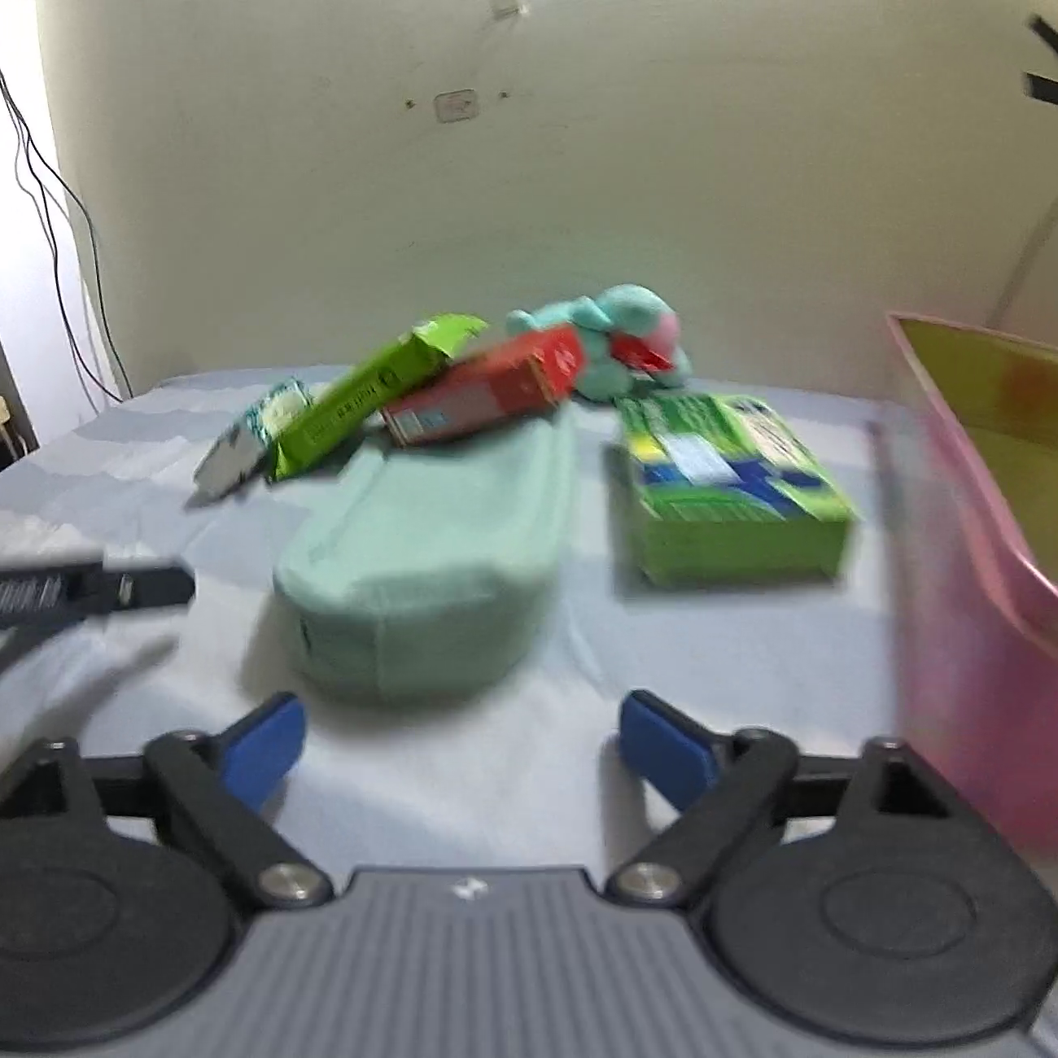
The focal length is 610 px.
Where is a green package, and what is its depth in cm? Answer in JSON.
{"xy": [397, 369], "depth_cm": 28.8}
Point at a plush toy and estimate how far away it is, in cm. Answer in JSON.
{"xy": [627, 328], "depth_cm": 33.5}
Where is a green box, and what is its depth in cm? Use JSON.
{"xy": [732, 497], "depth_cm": 20.2}
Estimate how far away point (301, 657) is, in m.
0.191
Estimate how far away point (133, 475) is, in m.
0.377
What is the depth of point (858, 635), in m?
0.175
